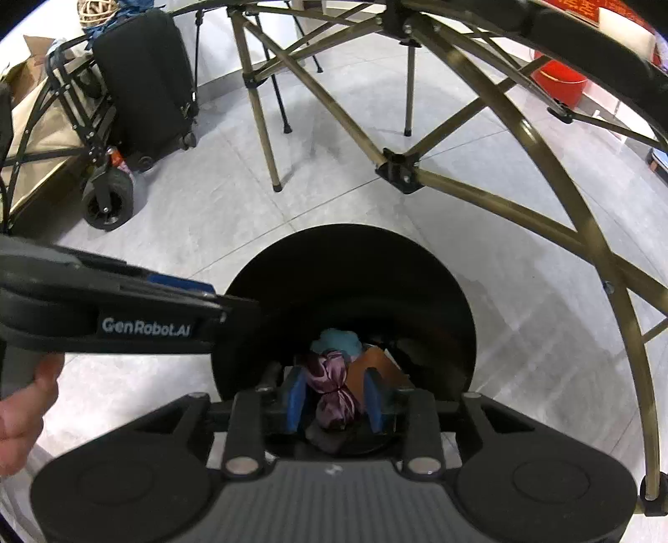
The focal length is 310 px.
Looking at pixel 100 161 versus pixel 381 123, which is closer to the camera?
pixel 100 161

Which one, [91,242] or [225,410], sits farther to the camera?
[91,242]

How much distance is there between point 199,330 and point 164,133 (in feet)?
3.32

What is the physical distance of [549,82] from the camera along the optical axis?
892 mm

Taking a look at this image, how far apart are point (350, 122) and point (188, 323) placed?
27.1 centimetres

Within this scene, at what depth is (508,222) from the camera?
0.63 meters

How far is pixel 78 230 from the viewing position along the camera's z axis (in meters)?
0.80

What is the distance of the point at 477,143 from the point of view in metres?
0.79

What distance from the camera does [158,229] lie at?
2.372ft

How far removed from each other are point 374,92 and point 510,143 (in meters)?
0.54

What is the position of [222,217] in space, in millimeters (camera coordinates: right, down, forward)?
(-278, -209, 708)

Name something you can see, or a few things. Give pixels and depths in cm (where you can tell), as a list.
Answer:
- round black trash bin [418,267]: 29.0 cm
- black suitcase [146,79]: 59.9 cm
- pink satin cloth [334,389]
- wheeled cart [96,180]: 60.1 cm

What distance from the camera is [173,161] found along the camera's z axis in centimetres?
87.8

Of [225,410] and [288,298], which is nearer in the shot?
[225,410]

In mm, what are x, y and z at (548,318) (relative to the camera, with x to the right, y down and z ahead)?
(426, 32, 514)

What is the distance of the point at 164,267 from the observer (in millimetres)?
656

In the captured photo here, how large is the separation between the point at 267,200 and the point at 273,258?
48.3 centimetres

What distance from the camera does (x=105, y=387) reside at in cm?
53.0
